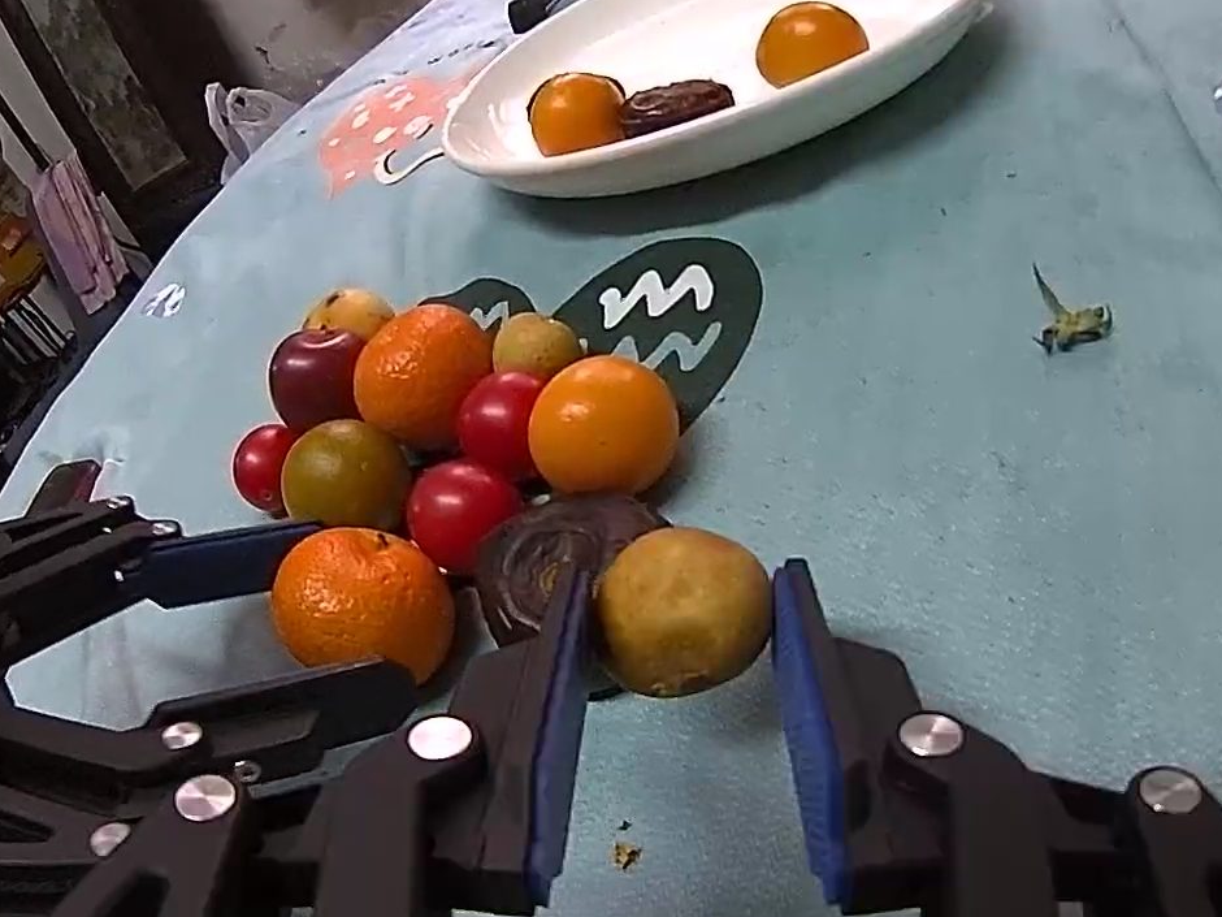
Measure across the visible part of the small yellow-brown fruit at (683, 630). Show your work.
True span ~ 2.6 cm
Opposite edges: (683, 527), (683, 696)
Span in pixels = 696 - 527 = 169 px
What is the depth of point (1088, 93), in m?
0.227
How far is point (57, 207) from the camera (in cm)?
153.1
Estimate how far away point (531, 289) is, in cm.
27.8
